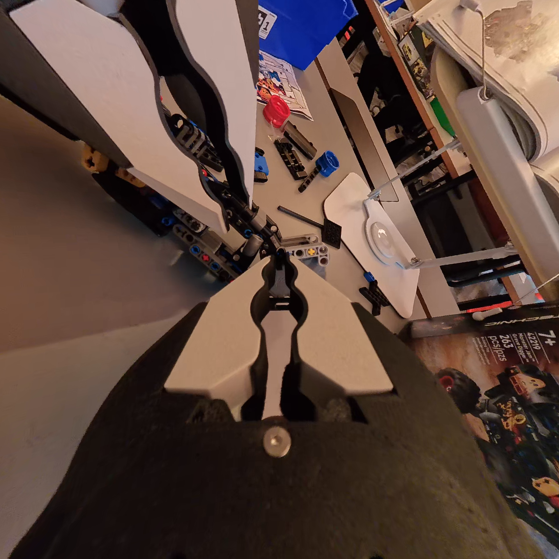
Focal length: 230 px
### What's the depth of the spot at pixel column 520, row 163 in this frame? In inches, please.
around 8.5 inches

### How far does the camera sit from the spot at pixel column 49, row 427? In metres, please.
around 0.116 metres

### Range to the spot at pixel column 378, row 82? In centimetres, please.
around 182.4 centimetres

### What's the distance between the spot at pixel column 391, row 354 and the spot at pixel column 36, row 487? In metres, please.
around 0.167 metres

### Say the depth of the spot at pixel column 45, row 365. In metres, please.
around 0.122 metres

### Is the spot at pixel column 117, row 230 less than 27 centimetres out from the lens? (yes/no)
yes

